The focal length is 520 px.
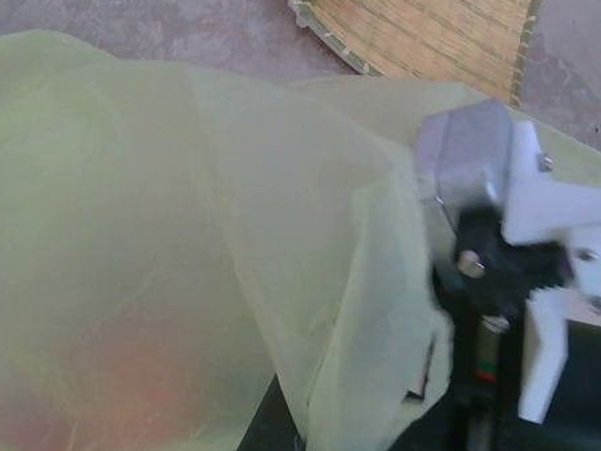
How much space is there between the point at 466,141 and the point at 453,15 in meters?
0.365

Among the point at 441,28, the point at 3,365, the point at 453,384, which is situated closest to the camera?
the point at 453,384

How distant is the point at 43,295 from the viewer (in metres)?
0.279

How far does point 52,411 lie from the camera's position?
269 mm

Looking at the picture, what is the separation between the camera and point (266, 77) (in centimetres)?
36.8

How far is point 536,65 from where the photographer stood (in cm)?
48.6

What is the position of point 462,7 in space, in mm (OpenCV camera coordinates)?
(146, -197, 457)

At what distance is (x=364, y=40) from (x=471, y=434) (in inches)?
12.90

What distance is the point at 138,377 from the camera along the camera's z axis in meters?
0.286

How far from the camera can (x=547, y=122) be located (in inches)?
18.60

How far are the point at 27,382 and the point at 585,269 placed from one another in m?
0.266

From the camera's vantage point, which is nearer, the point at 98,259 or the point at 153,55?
the point at 98,259

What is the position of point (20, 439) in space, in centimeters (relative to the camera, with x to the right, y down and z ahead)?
(-14.0, 10.7, 26.0)

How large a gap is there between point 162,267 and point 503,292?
0.716ft

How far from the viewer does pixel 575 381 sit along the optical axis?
15.3 centimetres

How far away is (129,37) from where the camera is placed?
335 mm

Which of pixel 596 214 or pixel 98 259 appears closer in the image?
pixel 596 214

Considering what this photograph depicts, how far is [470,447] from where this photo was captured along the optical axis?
141 mm

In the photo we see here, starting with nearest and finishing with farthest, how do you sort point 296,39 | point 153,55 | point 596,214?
point 596,214
point 153,55
point 296,39

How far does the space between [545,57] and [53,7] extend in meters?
0.433

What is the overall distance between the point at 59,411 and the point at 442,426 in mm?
211

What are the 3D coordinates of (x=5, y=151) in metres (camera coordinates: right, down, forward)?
(-0.161, -0.040, 0.279)

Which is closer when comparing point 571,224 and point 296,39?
point 571,224
